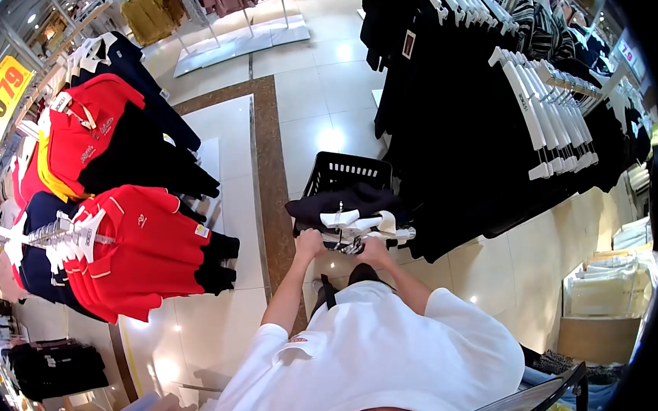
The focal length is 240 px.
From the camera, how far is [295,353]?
0.313 metres

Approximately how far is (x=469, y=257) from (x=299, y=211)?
1362mm

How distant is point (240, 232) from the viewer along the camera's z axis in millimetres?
1491

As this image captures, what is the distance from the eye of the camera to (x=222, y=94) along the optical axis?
1.770 metres

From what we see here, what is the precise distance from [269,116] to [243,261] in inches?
43.59

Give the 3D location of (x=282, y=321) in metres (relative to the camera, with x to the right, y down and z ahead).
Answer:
(-0.085, 0.225, 0.413)

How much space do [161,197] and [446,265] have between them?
1622mm

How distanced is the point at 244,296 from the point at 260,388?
1.276 metres

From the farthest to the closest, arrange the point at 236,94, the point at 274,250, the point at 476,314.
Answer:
the point at 236,94, the point at 274,250, the point at 476,314

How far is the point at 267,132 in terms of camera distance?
5.574 feet

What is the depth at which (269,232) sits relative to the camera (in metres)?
1.509

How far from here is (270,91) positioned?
178.5 cm

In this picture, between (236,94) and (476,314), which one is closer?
(476,314)

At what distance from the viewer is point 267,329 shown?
1.239 feet

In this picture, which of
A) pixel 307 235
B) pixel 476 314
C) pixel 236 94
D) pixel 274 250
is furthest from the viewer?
pixel 236 94

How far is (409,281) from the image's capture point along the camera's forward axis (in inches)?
19.99

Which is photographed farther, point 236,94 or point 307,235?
point 236,94

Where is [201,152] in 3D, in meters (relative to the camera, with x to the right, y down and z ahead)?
(-1.000, -0.415, 1.644)

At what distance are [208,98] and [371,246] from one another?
1963 millimetres

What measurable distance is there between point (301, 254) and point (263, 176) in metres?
1.137

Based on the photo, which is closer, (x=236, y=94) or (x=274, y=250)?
(x=274, y=250)

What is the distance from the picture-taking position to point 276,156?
1637mm

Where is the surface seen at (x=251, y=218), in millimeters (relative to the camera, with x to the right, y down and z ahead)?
(-513, 86, 1509)
